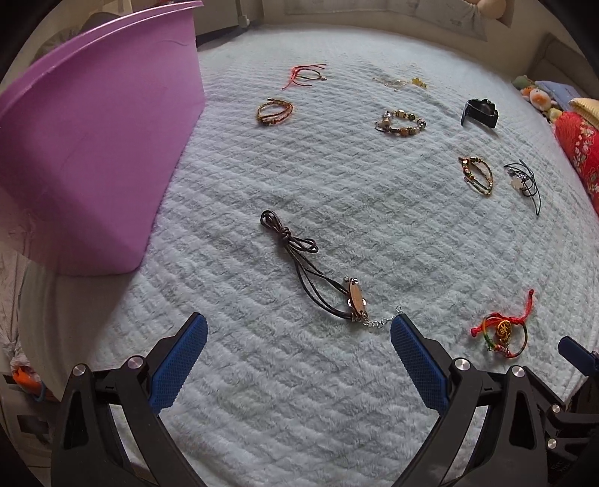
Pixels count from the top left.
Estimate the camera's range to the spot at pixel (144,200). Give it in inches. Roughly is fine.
About 7 in from the camera.

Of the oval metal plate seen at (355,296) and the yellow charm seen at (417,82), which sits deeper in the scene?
It would be the yellow charm.

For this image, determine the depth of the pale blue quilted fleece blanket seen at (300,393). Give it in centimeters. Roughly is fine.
I'd estimate 12 cm.

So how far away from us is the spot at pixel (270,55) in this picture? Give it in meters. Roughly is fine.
It's 0.41 m away.

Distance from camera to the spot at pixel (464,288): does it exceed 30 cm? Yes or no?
no

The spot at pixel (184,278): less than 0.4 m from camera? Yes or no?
yes

